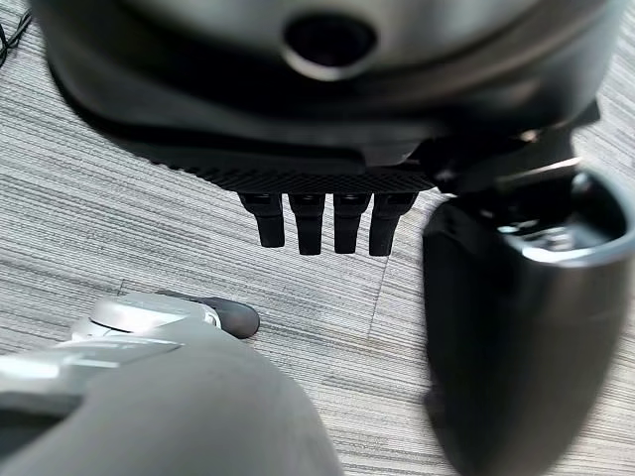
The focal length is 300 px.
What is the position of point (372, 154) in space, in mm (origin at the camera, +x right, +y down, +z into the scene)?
(8, -20, 63)

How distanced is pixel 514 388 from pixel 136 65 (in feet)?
0.344

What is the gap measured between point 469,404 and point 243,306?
1.597ft

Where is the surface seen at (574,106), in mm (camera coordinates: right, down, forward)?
(45, -26, 55)

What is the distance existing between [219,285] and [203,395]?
1.323ft

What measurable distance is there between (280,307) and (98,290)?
0.985ft

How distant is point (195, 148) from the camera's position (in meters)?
0.060

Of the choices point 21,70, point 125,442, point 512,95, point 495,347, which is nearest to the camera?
point 512,95

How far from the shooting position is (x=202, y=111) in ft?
0.171

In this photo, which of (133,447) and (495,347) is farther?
(133,447)

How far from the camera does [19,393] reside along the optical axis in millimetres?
118

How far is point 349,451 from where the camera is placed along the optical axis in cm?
60.5

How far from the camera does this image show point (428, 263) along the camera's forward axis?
8.3 centimetres

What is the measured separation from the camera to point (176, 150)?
6.1 cm

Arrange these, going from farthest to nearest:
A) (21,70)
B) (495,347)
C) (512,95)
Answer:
1. (21,70)
2. (495,347)
3. (512,95)

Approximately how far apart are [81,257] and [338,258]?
1.421 ft

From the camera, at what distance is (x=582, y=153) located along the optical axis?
68.7 cm

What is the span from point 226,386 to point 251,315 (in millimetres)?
359

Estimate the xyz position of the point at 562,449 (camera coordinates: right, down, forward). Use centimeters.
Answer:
(6.9, 6.0, 9.0)

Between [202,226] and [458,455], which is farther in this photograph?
[202,226]

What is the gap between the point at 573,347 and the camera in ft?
0.234

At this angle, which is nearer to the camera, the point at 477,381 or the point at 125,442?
the point at 477,381

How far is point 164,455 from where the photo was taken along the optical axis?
115 mm
